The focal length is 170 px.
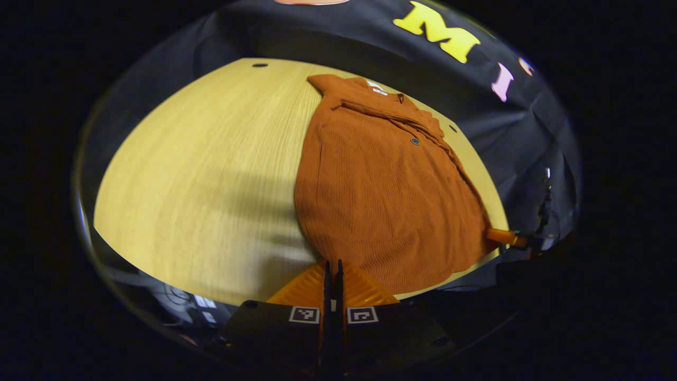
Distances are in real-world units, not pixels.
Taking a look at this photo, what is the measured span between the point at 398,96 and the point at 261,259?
587mm

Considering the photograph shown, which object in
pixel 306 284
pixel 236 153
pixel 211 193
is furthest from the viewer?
pixel 236 153

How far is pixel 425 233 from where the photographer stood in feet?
0.594

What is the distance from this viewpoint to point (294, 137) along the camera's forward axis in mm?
199

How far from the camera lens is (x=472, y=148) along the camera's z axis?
22.34 inches

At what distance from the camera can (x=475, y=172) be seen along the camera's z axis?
0.410m

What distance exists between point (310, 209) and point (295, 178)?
4.2 cm

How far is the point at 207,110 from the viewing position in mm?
176

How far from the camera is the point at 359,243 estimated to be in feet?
0.494

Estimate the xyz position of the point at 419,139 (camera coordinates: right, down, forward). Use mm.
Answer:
(164, -123, 296)

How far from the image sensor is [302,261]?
132 mm

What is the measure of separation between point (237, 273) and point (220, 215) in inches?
2.33

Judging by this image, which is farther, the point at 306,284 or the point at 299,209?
the point at 299,209

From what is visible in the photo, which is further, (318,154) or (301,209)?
(318,154)

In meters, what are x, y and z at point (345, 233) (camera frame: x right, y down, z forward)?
(0.007, 0.041, 0.151)

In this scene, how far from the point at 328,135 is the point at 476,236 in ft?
1.061

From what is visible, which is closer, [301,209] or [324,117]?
[301,209]

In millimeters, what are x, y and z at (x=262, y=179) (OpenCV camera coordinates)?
(-74, -15, 155)

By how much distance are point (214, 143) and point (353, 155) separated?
173 millimetres

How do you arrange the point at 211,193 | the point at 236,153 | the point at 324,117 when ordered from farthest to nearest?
the point at 324,117 → the point at 236,153 → the point at 211,193

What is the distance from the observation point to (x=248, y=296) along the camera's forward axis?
0.098 m

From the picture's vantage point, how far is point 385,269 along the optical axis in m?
0.145

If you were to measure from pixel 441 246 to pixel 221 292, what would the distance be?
248 millimetres
